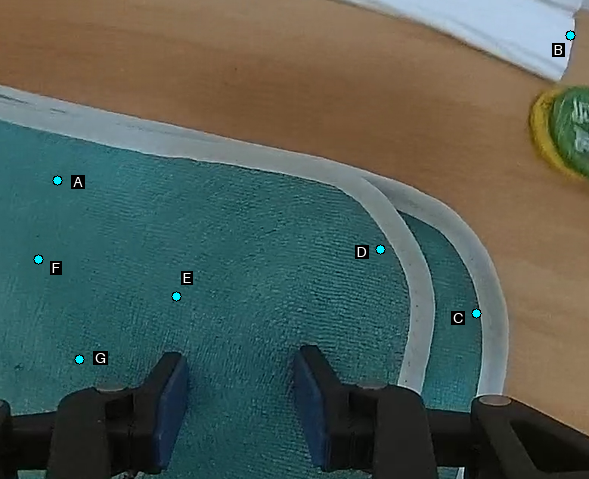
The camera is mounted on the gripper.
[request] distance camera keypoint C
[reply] approximately 17.5 centimeters
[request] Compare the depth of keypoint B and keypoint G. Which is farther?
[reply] keypoint B
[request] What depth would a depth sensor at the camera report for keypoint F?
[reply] approximately 17.9 centimeters
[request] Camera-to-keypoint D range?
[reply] approximately 17.6 centimeters
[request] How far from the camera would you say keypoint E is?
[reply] approximately 17.7 centimeters
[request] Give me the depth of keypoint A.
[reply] approximately 18.8 centimeters
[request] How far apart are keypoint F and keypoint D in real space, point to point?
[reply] approximately 11.5 centimeters
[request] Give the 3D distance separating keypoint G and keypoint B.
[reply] approximately 23.1 centimeters
